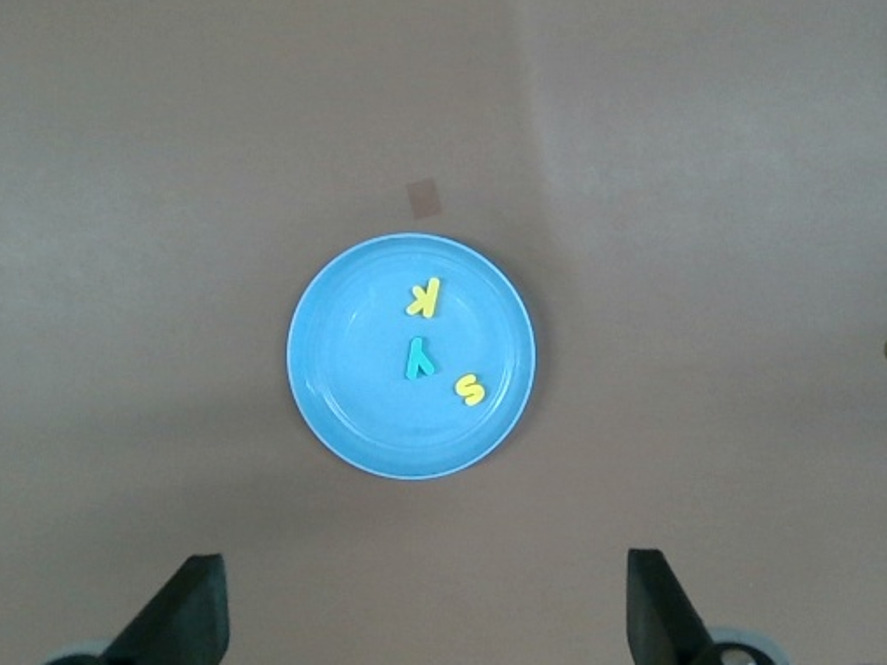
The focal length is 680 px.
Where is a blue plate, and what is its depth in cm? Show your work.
Pixel: (347, 380)
Edges: (296, 310), (527, 403)
Size in the image = sqrt((527 - 296)^2 + (403 - 310)^2) = 249 px
Physical size ≈ 19.9 cm
Depth = focal length * physical size / size in the image = 680 * 19.9 / 249 = 54.3 cm
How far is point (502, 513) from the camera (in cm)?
57.4
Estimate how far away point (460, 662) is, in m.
0.583
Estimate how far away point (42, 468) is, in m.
0.574
